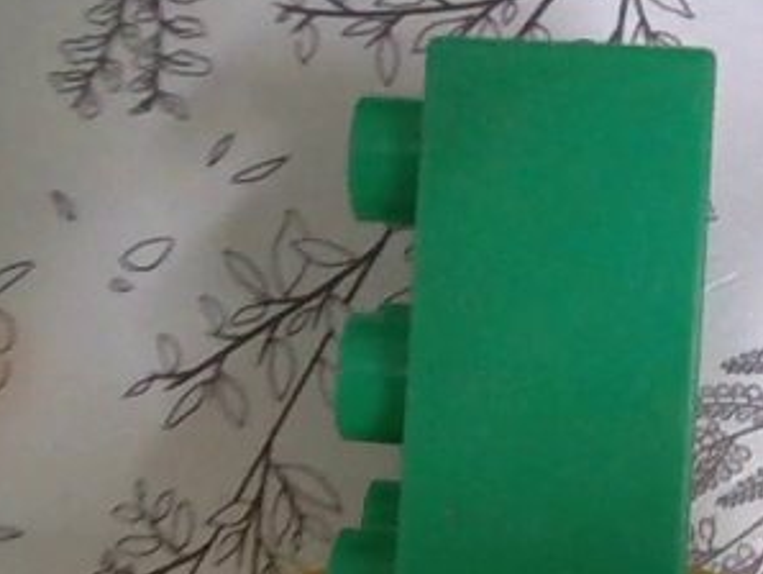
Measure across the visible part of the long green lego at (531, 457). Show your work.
Actual size: about 1.9 cm
Endpoints: (404, 450), (688, 466)
Apparent size = sqrt((688 - 404)^2 + (466 - 450)^2) = 284 px
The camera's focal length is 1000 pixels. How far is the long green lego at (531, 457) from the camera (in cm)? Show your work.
Distance from the camera = focal length * actual size / apparent size = 1000 * 1.9 / 284 = 6.7 cm
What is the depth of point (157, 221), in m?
0.100
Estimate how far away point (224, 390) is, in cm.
10.0
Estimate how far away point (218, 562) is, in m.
0.100
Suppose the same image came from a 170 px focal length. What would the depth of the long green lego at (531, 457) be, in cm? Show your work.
Distance from the camera = focal length * actual size / apparent size = 170 * 1.9 / 284 = 1.1 cm
